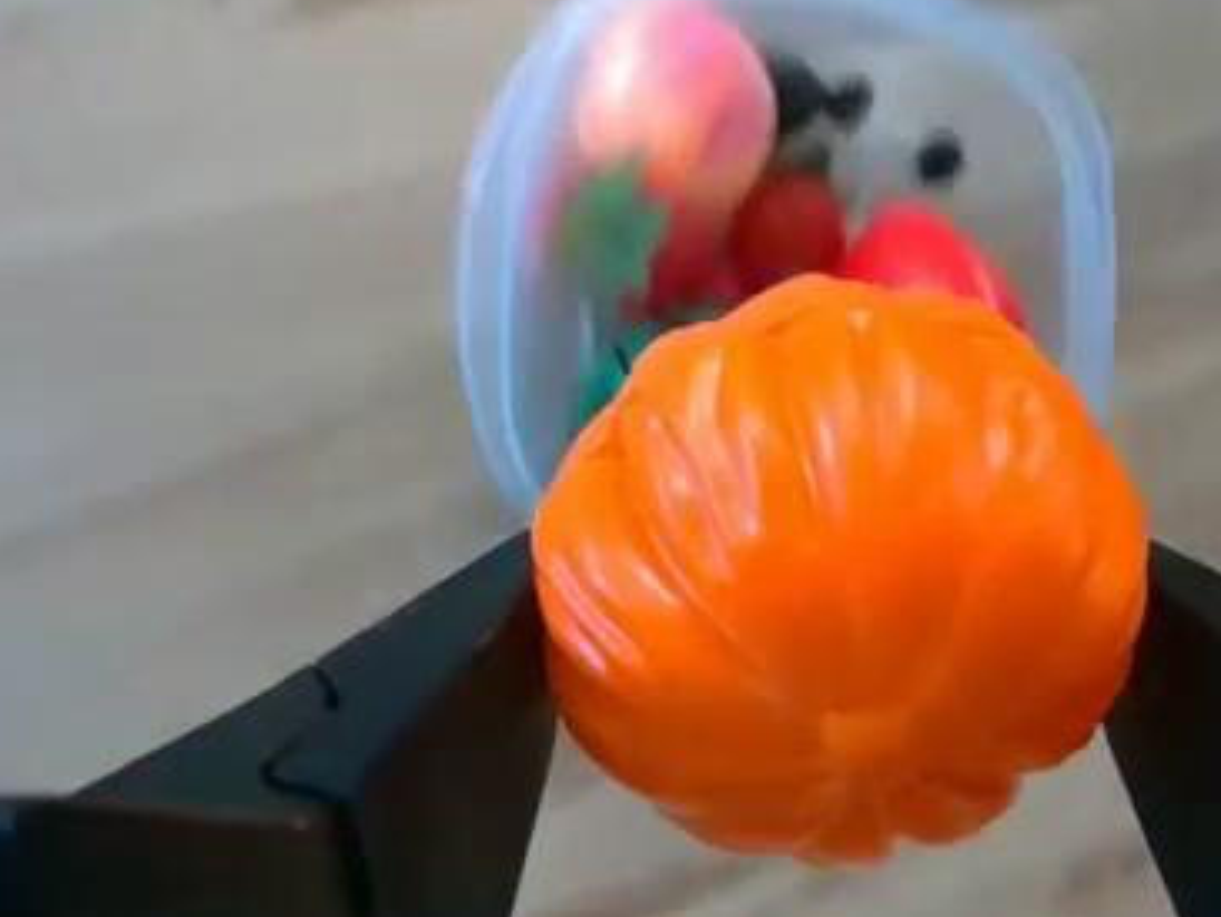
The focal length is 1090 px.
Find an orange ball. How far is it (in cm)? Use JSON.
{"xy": [837, 563], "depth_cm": 7.7}
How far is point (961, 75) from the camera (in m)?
0.351
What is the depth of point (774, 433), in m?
0.081
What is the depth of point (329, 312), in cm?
28.5
